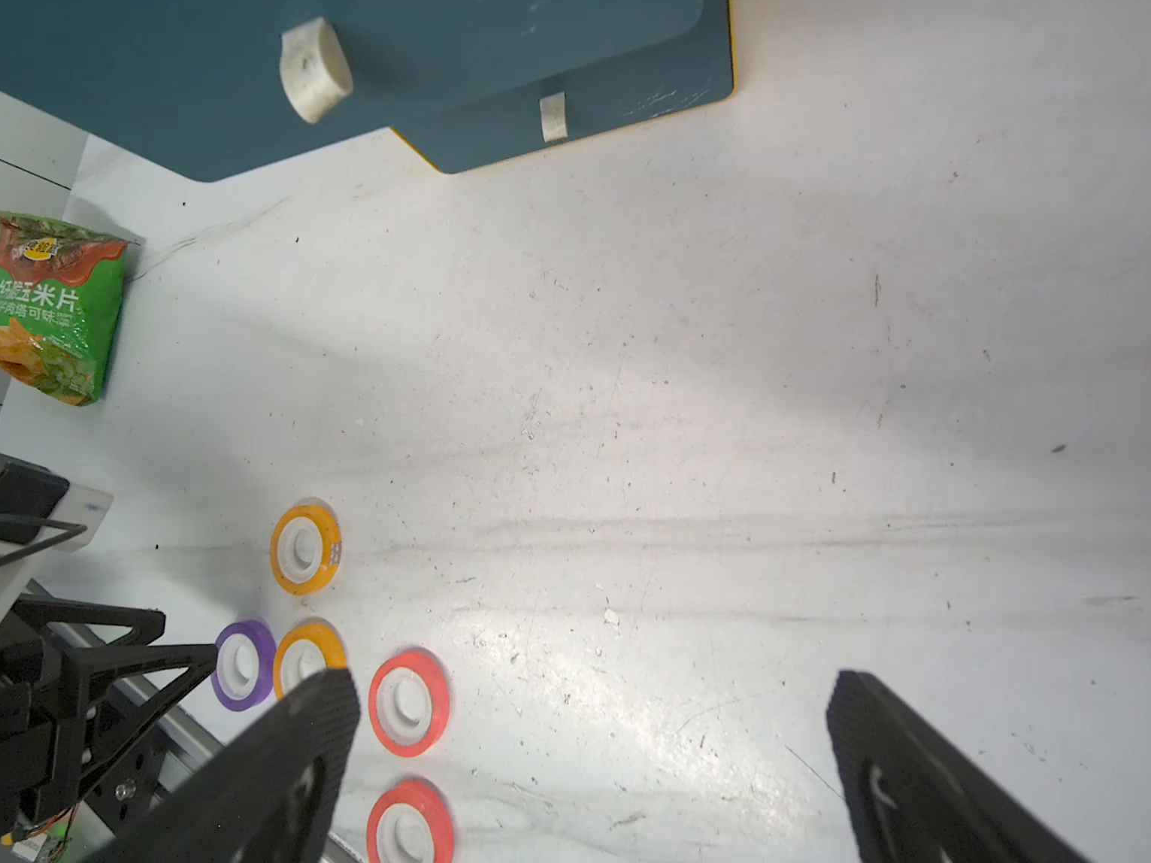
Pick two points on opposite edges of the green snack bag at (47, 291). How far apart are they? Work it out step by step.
True span: about 13.4 cm
Edge pixels: (25, 383), (65, 223)
Span in the image = sqrt((65 - 25)^2 + (383 - 223)^2) = 165 px
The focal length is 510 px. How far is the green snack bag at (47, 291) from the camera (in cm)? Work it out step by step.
Depth = focal length * true span / span in the image = 510 * 13.4 / 165 = 41.4 cm
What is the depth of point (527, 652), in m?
0.279
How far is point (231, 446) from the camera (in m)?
0.377
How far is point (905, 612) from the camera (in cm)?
22.2
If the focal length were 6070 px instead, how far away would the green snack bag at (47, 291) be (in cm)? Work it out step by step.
Depth = focal length * true span / span in the image = 6070 * 13.4 / 165 = 493.0 cm
